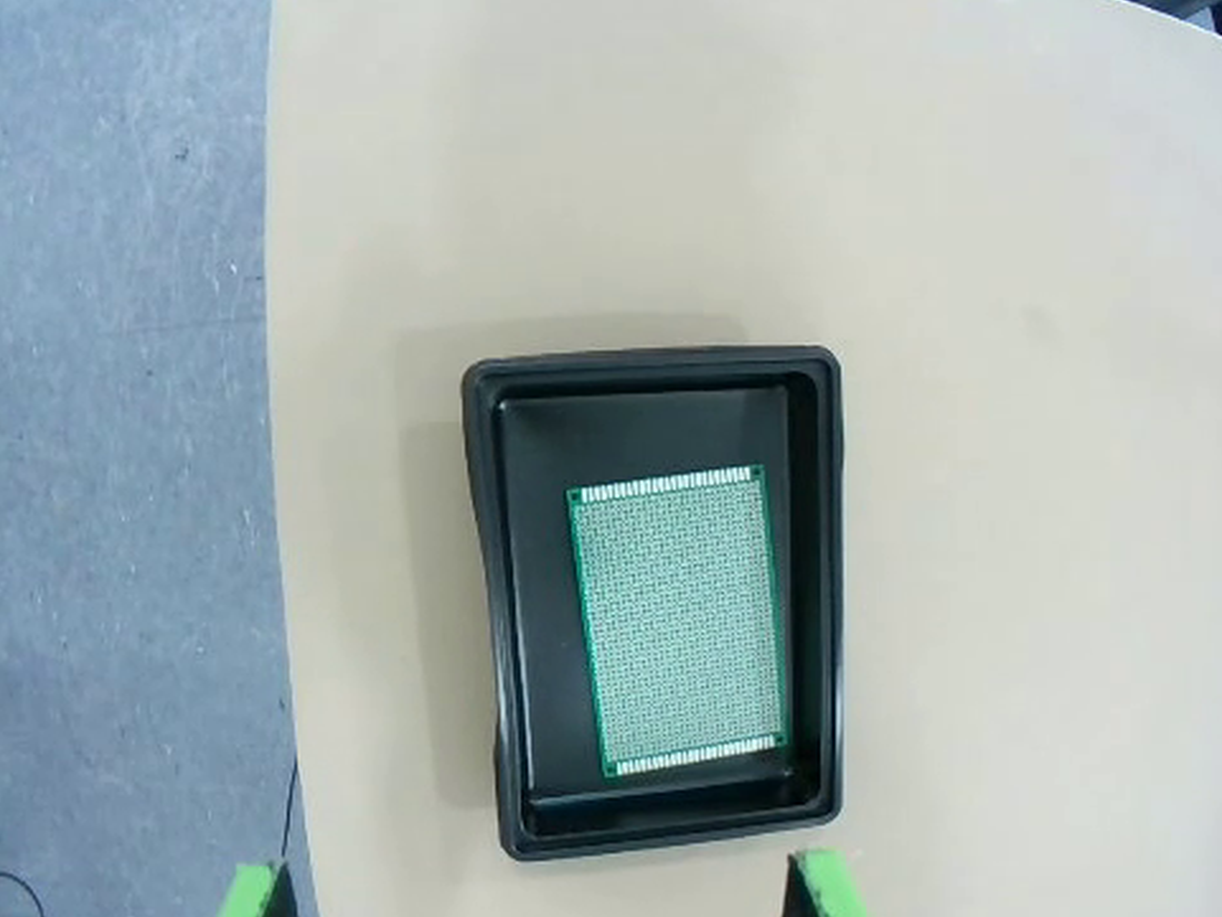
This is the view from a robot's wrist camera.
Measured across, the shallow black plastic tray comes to 13 cm.
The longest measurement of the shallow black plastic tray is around 19 cm.
